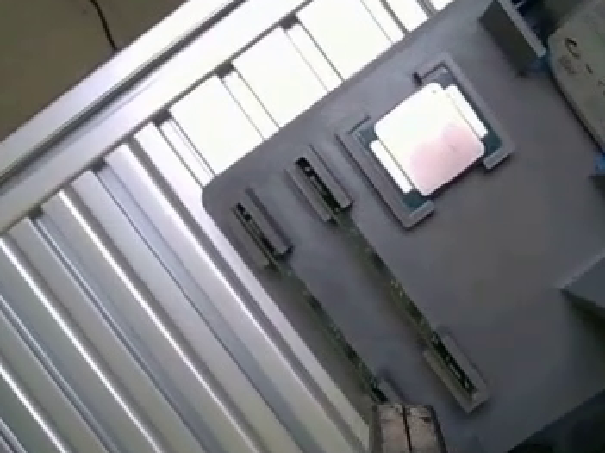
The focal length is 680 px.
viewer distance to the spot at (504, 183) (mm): 323
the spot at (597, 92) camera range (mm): 280
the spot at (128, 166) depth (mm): 349
